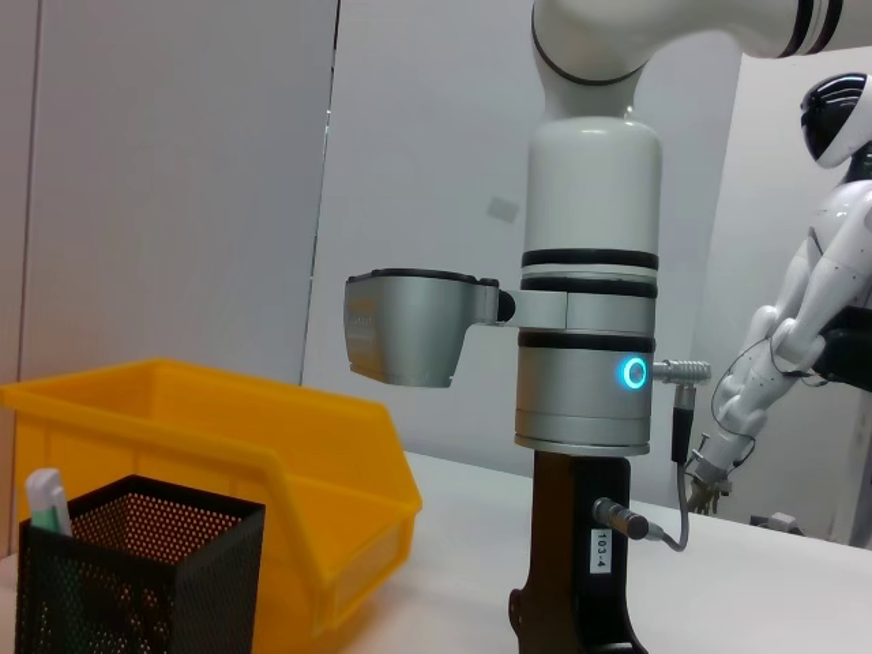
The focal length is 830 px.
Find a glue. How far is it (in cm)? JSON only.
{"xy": [48, 496], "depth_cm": 32.9}
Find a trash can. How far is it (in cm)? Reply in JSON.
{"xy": [206, 448], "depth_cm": 42.9}
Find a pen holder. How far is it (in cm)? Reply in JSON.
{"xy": [136, 571], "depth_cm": 31.2}
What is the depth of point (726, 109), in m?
0.774
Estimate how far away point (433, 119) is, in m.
0.832
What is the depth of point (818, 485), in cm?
246.3
